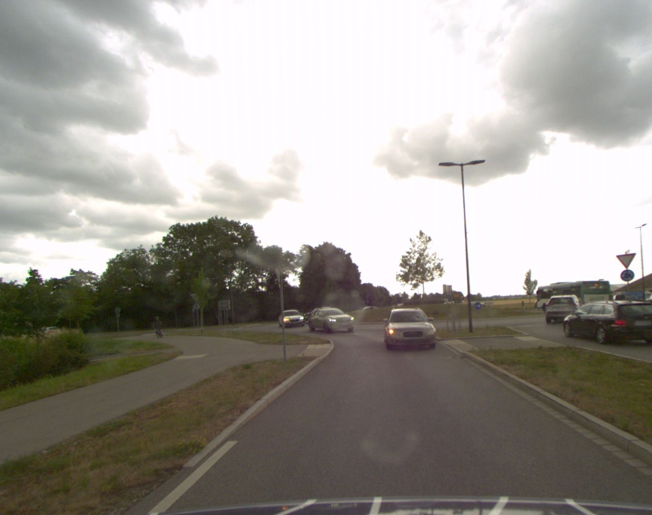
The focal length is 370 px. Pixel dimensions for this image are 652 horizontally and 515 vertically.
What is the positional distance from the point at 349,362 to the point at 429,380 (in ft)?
11.7

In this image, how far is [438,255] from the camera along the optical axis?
126 ft

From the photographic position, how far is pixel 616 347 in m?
10.9

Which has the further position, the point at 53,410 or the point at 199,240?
the point at 199,240

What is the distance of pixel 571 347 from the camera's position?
1136 cm

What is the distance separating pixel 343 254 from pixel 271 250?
14.4 meters

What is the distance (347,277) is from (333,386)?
64866mm

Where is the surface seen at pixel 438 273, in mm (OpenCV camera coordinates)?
(11616, 1557, 37049)

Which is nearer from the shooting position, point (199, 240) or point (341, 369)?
point (341, 369)

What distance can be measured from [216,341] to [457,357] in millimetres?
14635

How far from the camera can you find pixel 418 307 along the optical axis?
34.1 m

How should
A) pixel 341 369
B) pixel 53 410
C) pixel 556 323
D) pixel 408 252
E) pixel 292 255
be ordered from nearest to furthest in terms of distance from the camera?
pixel 53 410, pixel 341 369, pixel 556 323, pixel 408 252, pixel 292 255

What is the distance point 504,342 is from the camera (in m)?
13.6

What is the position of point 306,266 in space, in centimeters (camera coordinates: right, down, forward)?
(-306, 173, 6610)

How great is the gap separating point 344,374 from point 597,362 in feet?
20.3

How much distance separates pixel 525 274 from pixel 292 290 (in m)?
36.1

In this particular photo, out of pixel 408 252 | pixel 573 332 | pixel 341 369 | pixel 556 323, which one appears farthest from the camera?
pixel 408 252

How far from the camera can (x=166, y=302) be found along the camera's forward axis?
5891cm

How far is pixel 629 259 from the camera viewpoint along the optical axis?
1619 centimetres

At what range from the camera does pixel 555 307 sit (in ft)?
63.6

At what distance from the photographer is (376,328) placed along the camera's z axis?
80.0 ft

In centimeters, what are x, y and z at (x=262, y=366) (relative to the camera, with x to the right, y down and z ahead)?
(-177, 315, 1072)

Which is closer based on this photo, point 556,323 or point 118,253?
point 556,323
